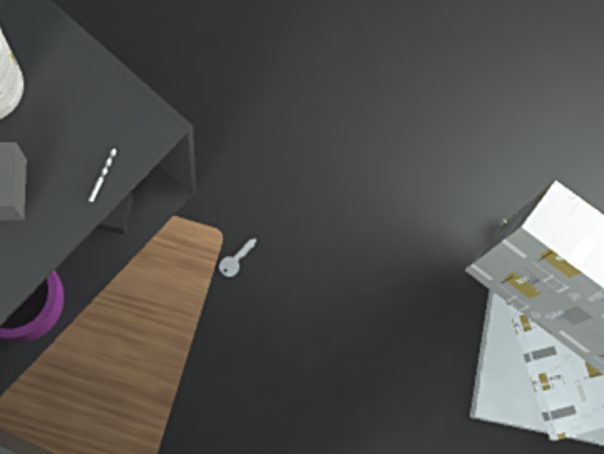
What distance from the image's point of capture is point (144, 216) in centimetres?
110.1

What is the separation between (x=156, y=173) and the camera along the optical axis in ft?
3.65

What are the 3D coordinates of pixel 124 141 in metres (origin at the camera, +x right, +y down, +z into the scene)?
(-0.152, -0.073, 0.888)

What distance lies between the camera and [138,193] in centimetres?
110.6

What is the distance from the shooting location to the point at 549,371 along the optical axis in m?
1.06

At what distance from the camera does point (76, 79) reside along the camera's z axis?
2.941 ft

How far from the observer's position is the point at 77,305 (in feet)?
3.52

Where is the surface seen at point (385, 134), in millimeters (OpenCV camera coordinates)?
(91, -101, 1150)

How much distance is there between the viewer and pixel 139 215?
1.10 m

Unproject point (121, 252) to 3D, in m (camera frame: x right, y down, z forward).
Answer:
(-0.190, 0.026, 1.090)

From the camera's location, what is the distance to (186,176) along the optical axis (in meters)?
1.05

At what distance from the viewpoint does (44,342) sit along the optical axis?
106.3 centimetres
